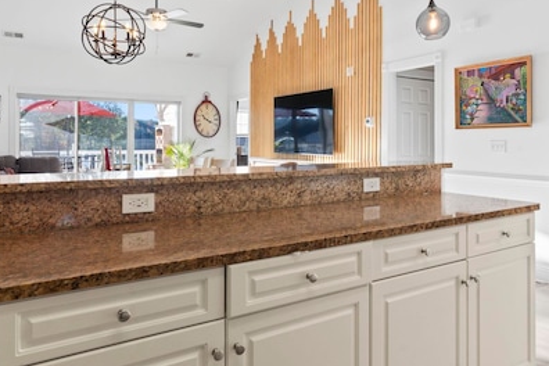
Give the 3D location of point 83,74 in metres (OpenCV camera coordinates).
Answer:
(-3.09, -1.79, 7.91)

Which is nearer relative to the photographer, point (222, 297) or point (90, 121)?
point (222, 297)

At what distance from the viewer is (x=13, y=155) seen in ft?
24.6

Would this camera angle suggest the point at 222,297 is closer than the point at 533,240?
Yes

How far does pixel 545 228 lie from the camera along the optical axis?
148 inches

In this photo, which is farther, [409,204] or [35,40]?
[35,40]

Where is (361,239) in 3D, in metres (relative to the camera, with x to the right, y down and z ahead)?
(0.29, 0.18, 1.55)

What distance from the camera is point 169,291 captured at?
4.05ft

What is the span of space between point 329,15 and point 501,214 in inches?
190

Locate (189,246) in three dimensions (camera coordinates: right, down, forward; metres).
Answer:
(-0.24, 0.18, 1.38)

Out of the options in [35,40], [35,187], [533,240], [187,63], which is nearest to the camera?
[35,187]

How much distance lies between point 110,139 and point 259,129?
2.62m

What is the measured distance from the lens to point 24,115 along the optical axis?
7718mm

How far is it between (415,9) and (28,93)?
5.99m

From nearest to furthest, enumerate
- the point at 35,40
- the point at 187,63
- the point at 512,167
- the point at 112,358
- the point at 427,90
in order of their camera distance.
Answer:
the point at 112,358 → the point at 512,167 → the point at 427,90 → the point at 35,40 → the point at 187,63

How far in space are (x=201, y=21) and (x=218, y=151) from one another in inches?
104

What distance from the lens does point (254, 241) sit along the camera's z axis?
1.42 m

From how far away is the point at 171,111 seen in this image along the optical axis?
8.77 metres

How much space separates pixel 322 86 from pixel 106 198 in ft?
16.3

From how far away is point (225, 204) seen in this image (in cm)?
195

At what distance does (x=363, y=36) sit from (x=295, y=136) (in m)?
1.84

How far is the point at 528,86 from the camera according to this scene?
3718 millimetres

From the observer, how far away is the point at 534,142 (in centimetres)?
376
